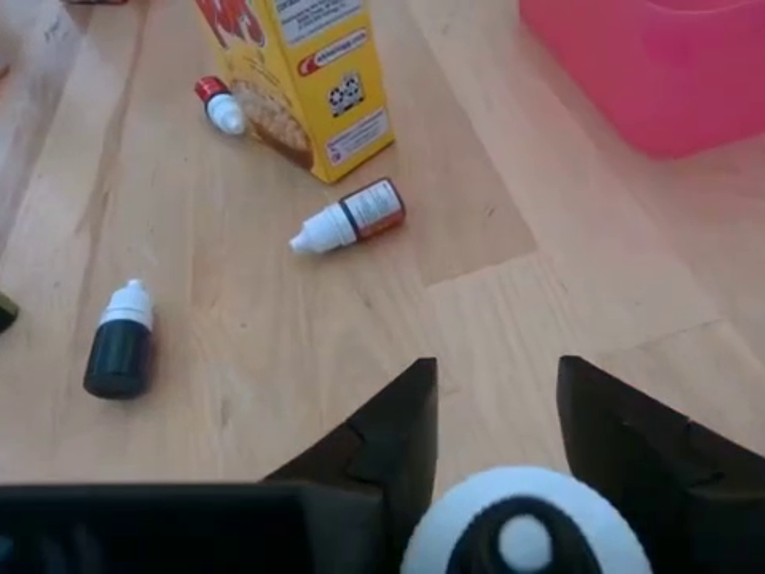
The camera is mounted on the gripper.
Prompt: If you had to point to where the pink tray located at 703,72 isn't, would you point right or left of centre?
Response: left

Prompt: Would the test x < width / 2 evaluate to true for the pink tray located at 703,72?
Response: no

